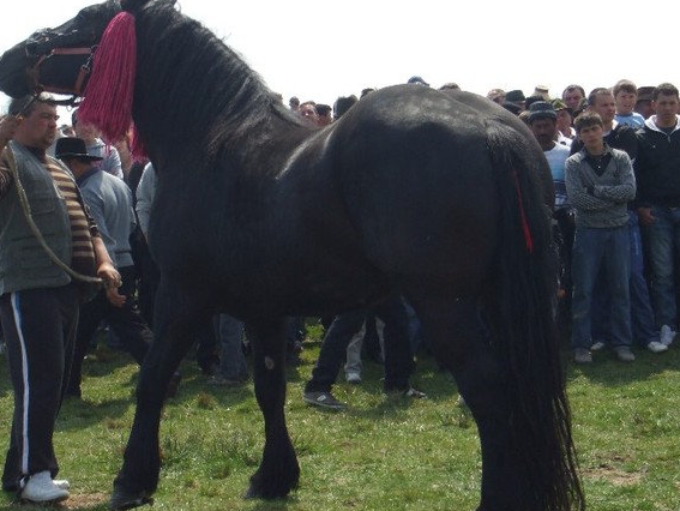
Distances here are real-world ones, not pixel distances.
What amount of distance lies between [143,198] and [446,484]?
5235mm

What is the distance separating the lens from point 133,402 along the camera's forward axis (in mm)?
10540

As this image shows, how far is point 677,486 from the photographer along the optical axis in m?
6.81

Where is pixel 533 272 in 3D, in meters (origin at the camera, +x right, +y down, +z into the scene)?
(0.93, 0.08, 5.61)

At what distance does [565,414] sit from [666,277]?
6.78 meters

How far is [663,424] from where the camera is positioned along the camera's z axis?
28.0 ft

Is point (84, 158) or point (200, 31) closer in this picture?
point (200, 31)

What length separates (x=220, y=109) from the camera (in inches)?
274

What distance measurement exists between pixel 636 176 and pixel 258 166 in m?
6.54

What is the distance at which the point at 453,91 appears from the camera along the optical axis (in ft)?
20.2

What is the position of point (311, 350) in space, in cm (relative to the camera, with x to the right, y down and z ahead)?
(-32, 105, 1287)

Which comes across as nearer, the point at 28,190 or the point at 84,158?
the point at 28,190

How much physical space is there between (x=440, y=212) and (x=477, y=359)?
28.6 inches

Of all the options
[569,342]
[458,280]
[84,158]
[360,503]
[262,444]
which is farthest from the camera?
[569,342]

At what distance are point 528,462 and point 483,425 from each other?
0.92 ft

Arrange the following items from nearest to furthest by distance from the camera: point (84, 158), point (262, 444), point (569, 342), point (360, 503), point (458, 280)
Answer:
1. point (458, 280)
2. point (360, 503)
3. point (262, 444)
4. point (84, 158)
5. point (569, 342)

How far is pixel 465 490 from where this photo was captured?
22.7 feet

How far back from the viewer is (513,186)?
5.57 m

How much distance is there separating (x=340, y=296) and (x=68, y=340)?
6.86ft

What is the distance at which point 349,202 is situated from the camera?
231 inches

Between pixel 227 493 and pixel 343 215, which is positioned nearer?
pixel 343 215

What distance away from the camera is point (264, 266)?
634cm

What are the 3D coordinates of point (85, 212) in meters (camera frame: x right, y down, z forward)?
(-1.64, -0.28, 7.57)
